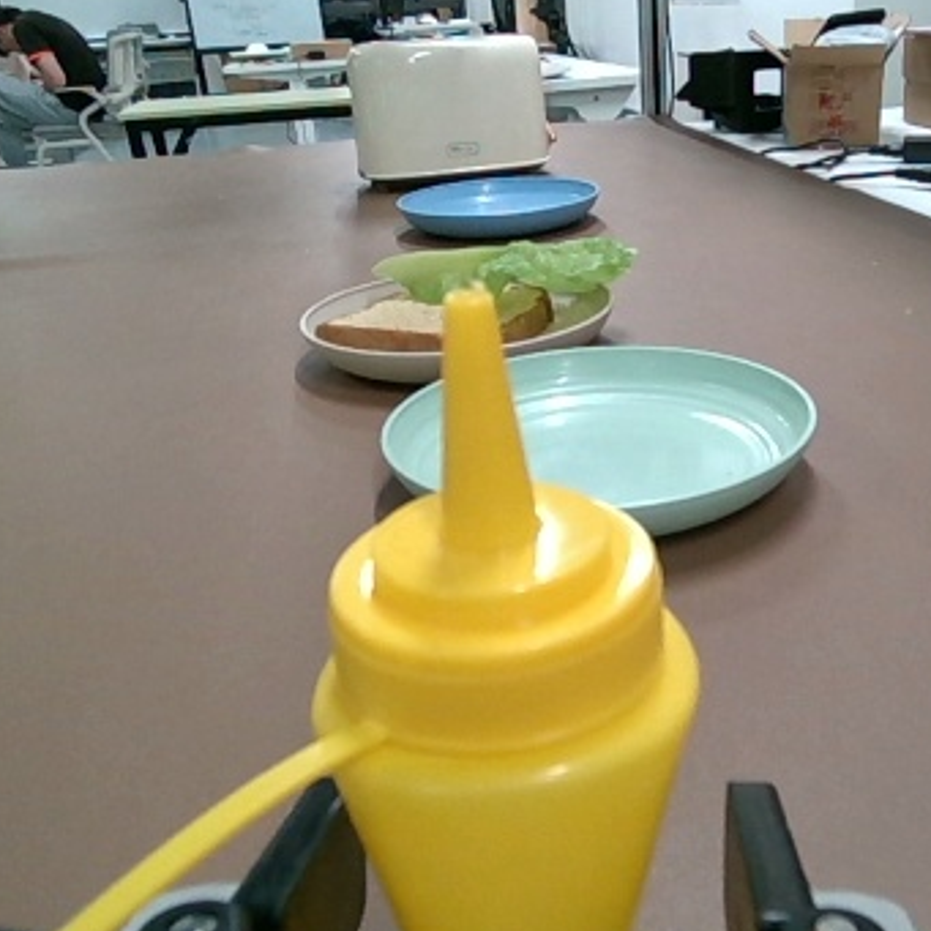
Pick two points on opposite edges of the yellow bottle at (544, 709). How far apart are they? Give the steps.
Real size ≈ 3.9 cm
Endpoints: (327, 663), (683, 739)
Size in the image = √((683 - 327)² + (739 - 663)²) = 364 px
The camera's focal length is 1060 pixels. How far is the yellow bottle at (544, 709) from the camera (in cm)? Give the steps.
Depth = focal length × real size / size in the image = 1060 × 3.9 / 364 = 11.4 cm
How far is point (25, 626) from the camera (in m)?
0.391
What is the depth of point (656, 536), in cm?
43.2
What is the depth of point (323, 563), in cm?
42.5
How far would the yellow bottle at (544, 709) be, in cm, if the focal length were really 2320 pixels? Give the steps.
Depth = focal length × real size / size in the image = 2320 × 3.9 / 364 = 24.9 cm
